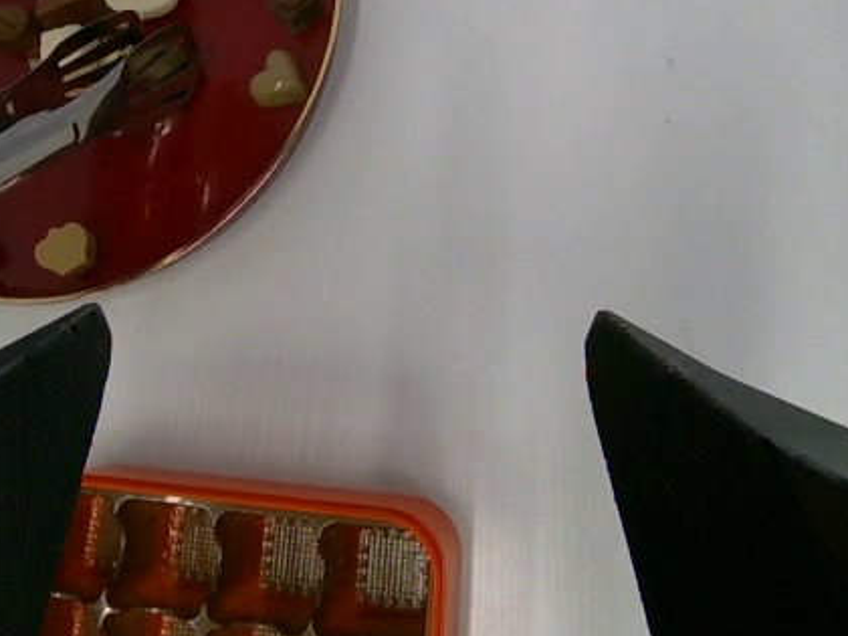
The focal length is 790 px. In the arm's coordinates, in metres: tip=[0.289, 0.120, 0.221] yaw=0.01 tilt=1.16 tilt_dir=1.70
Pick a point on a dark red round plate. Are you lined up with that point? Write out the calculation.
Dark red round plate: pixel (160, 190)
Going straight down, the gripper lands at: (472, 403)
Offset right in the picture ~ -0.152 m
Offset up in the picture ~ 0.106 m
Picture right, in the arm's axes = (cos(yaw), sin(yaw)) = (cos(0.01), sin(0.01)) = (1.000, 0.010)
Picture up, in the arm's axes = (-sin(yaw), cos(yaw)) = (-0.010, 1.000)
Move = offset right * picture right + offset up * picture up = -0.152 * (1.000, 0.010) + 0.106 * (-0.010, 1.000) = (-0.153, 0.104) m
Goal = tip + move = (0.289, 0.120) + (-0.153, 0.104) = (0.136, 0.224) m
Length of the move = sqrt((-0.153)**2 + 0.104**2) = 0.185 m
Lined up (within 0.02 m)? 0.185 >= 0.02, so no
